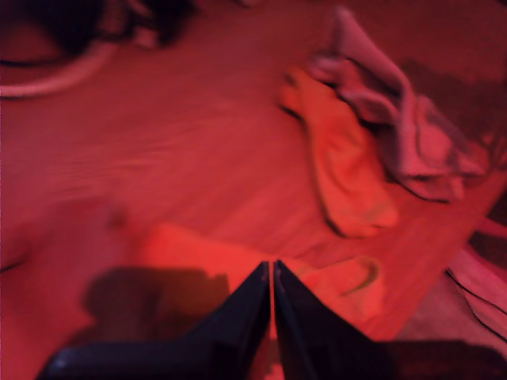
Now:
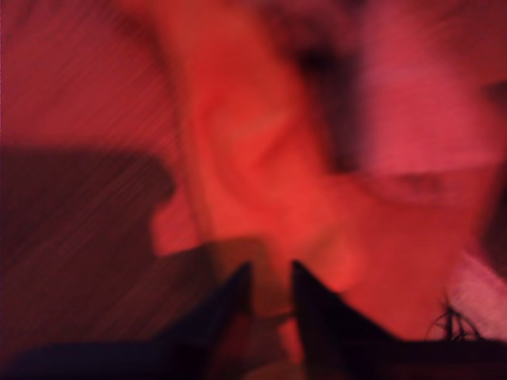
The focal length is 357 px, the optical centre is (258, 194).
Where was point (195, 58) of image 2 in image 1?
[319, 121]
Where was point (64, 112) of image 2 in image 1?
[260, 144]
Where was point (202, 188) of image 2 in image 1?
[321, 177]
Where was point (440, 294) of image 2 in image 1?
[457, 250]
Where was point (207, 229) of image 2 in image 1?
[324, 194]
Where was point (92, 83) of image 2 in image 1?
[271, 133]
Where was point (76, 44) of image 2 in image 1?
[264, 117]
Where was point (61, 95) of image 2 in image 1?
[258, 138]
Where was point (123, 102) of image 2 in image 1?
[284, 142]
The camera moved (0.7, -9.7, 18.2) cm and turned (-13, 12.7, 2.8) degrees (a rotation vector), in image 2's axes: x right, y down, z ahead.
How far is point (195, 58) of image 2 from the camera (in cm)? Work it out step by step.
Match in image 1: (319, 121)
Lens distortion: small
Without the rotation = (319, 121) rotated by (13, -12.7, -2.8) degrees = (235, 31)
Parallax in x = 235 − 195 = 40 px
Pixels from centre = 235 − 258 = -23 px
Depth = (focal length × move right − pixels from centre × move ahead) ÷ parallax = (357 × 0.7 − (-23) × 18.2) ÷ 40 = (249.9 − (-418.6)) ÷ 40 = 668.5 ÷ 40 = 16.7 cm
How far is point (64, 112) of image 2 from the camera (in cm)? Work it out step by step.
Match in image 1: (260, 144)
Lens distortion: small
Without the rotation = (260, 144) rotated by (13, -12.7, -2.8) degrees = (172, 56)
Parallax in x = 172 − 64 = 108 px
Pixels from centre = 172 − 258 = -86 px
Depth = (focal length × move right − pixels from centre × move ahead) ÷ parallax = (357 × 0.7 − (-86) × 18.2) ÷ 108 = (249.9 − (-1565.2)) ÷ 108 = 1815.1 ÷ 108 = 16.8 cm
